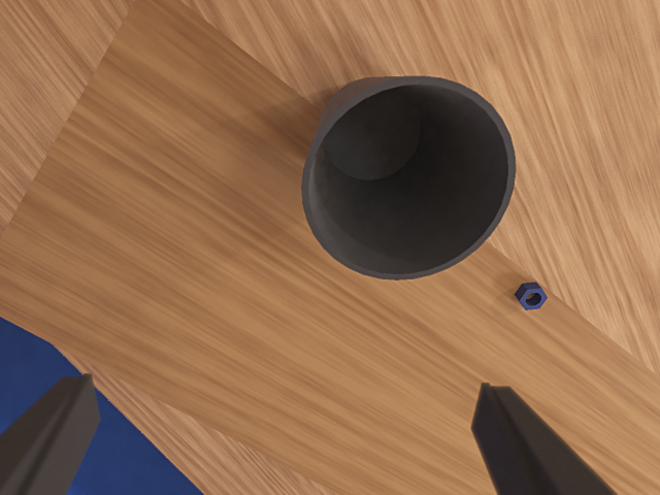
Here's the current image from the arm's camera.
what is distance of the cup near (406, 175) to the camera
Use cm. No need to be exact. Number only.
29
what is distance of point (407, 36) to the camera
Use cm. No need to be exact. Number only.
27
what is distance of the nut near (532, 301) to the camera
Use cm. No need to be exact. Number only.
35
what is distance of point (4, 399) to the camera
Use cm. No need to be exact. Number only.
53
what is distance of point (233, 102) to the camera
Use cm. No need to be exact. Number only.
28
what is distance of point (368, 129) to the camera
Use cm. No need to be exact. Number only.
29
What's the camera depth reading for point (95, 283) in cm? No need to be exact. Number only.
32
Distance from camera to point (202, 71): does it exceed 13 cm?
Yes.
